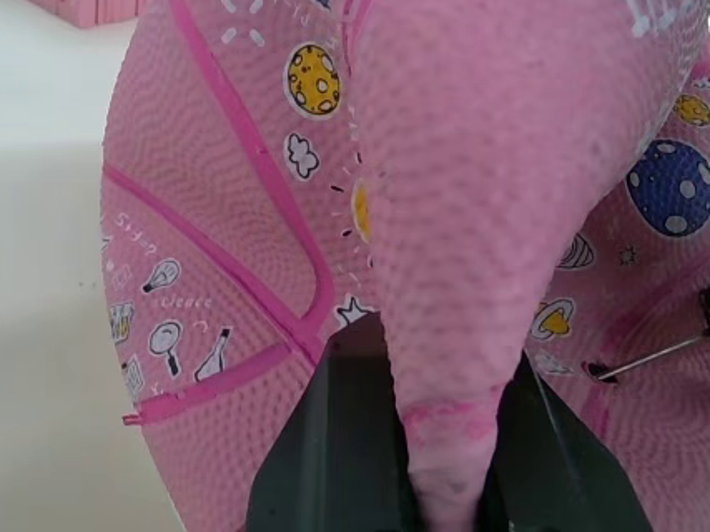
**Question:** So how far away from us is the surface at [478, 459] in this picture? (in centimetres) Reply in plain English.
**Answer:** The surface at [478, 459] sits 5.9cm from the camera.

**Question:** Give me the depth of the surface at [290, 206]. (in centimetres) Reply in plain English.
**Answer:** The surface at [290, 206] is at a depth of 11.4cm.

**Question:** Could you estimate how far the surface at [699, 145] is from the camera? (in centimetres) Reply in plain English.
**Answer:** Looking through the camera, the surface at [699, 145] is about 13.2cm away.

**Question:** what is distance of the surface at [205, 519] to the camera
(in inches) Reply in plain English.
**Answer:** Measured from the camera, the surface at [205, 519] is 4.4in away.

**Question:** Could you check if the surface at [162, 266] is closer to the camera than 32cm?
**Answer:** Yes

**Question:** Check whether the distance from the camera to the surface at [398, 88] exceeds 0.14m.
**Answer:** No

